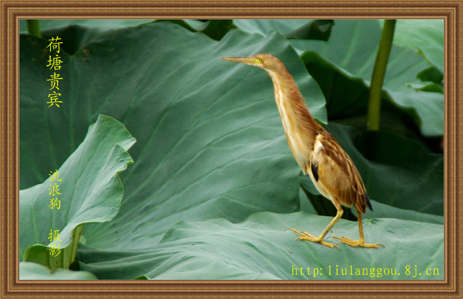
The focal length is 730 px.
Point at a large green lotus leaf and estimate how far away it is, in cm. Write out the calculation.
Location: (278, 252)
Edges: (78, 255), (443, 246)
Span in the image = √((443 − 78)² + (255 − 246)²) = 365 px
True span ≈ 47.2 cm
Depth = focal length × true span ÷ span in the image = 730 × 47.2 ÷ 365 = 94.4 cm
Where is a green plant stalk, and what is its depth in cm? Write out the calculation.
Location: (379, 75)
Edges: (370, 128), (389, 19)
Span in the image = √((389 − 370)² + (128 − 19)²) = 111 px
True span ≈ 19.7 cm
Depth = focal length × true span ÷ span in the image = 730 × 19.7 ÷ 111 = 129.6 cm
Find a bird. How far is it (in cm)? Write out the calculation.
Location: (314, 151)
Edges: (264, 52), (366, 247)
Span in the image = √((366 − 264)² + (247 − 52)²) = 220 px
True span ≈ 29.5 cm
Depth = focal length × true span ÷ span in the image = 730 × 29.5 ÷ 220 = 97.9 cm
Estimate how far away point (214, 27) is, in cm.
146.0
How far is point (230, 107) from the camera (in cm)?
118.2
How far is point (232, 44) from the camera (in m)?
1.251
